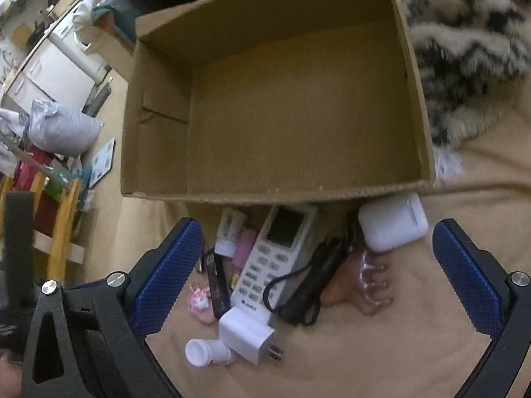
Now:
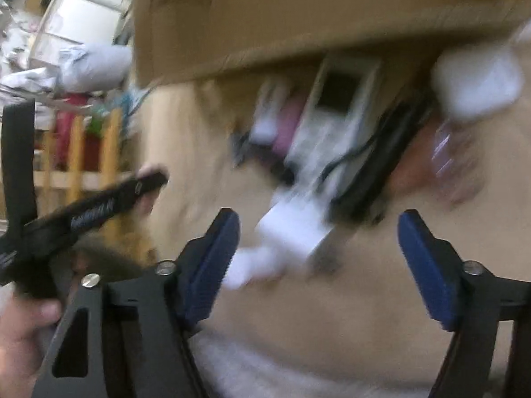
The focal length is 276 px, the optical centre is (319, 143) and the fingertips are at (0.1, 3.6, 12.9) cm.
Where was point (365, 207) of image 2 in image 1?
[302, 313]
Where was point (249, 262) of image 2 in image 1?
[209, 350]
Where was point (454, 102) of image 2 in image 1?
[374, 238]
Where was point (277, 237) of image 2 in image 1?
[231, 333]
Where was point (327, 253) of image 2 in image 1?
[270, 347]
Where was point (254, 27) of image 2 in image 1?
[221, 159]
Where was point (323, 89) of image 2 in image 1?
[272, 225]
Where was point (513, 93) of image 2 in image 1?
[421, 229]
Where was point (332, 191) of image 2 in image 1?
[276, 301]
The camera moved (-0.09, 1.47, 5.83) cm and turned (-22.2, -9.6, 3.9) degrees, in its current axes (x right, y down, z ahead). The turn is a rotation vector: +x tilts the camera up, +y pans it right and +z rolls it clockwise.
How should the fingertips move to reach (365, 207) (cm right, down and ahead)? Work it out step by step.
Match in image 1: (302, 313)
Lens distortion: too large to triangulate
Estimated depth: about 17.1 cm
Right of the camera = (x - centre x) * depth / focal length = (365 - 319) * 17.1 / 276 = 2.9 cm
Down from the camera = (y - centre y) * depth / focal length = (207 - 143) * 17.1 / 276 = 4.0 cm
Offset = (right, down, depth) - fingertips = (2.9, 4.0, 17.1) - (0.1, 3.6, 12.9) = (2.8, 0.4, 4.2) cm
If I closed now, would that point be between the fingertips? no
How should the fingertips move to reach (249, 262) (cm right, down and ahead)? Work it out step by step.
Match in image 1: (209, 350)
Lens distortion: too large to triangulate
Estimated depth: about 17.2 cm
Right of the camera: about -4.8 cm
Down from the camera: about 8.2 cm
Offset = (right, down, depth) - fingertips = (-4.8, 8.2, 17.2) - (0.1, 3.6, 12.9) = (-4.9, 4.6, 4.3) cm
If I closed now, would that point be between the fingertips? no
